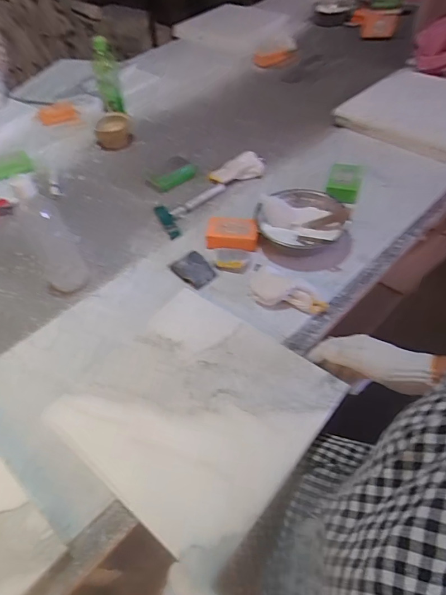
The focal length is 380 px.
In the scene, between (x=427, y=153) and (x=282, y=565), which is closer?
(x=282, y=565)

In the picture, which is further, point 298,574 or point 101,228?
point 101,228

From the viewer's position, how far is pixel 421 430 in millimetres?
265

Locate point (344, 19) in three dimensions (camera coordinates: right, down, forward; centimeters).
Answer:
(42.9, -98.7, 149.5)

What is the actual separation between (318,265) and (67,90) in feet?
3.22

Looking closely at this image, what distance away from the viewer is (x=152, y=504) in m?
0.43

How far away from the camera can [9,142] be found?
3.379 feet

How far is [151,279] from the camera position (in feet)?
2.21

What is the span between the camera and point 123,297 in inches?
25.69

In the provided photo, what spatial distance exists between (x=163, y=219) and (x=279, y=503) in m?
0.57

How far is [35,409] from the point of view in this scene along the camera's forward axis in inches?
20.06

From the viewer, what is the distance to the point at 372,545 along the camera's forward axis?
22.1 centimetres

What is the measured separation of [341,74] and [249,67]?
285mm

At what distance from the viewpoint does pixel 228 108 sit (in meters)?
1.20

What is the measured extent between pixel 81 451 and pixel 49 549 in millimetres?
115

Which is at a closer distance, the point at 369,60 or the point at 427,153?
the point at 427,153

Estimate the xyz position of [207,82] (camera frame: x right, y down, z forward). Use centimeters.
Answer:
(-5.2, -66.5, 126.0)

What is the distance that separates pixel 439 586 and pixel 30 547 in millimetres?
396

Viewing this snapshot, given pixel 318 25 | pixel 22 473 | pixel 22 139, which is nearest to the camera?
pixel 22 473

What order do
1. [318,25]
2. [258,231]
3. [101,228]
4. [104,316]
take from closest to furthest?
[104,316] < [258,231] < [101,228] < [318,25]

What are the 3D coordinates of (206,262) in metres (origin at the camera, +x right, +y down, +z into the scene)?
(-0.031, -0.059, 0.693)

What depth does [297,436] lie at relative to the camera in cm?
48.3

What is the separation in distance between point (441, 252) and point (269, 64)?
100.9 centimetres
